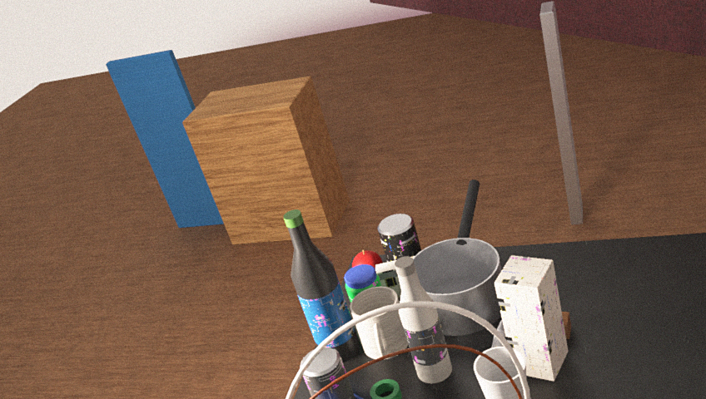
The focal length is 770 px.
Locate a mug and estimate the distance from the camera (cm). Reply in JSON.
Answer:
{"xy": [380, 327], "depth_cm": 132.5}

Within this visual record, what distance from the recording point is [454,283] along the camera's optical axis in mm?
1488

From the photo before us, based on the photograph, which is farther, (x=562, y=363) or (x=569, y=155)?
(x=569, y=155)

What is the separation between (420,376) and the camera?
50.75 inches

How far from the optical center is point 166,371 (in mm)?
2814

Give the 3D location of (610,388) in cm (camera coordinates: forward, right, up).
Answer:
(117.0, 39.3, -28.9)

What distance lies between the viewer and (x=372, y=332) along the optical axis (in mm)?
1333

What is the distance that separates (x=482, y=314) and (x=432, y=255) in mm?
170

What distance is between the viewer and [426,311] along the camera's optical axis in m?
1.213

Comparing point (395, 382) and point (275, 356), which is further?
point (275, 356)

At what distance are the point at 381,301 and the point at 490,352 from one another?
279mm

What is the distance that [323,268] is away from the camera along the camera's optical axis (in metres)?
1.299

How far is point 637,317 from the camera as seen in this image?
128.4 centimetres

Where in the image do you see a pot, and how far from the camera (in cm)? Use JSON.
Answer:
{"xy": [461, 273], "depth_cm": 149.1}

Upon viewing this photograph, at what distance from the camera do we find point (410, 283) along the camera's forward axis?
1.196 meters

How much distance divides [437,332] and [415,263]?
0.225 m

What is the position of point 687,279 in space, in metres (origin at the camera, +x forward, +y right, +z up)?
(1.332, 0.581, -0.140)

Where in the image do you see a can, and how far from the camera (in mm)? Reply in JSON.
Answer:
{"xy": [399, 237], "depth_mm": 1505}

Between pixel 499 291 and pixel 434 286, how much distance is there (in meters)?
0.332

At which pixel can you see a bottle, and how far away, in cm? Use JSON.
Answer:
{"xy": [422, 326], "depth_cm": 121.8}

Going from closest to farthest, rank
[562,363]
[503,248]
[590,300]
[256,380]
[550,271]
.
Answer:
[550,271], [562,363], [590,300], [503,248], [256,380]
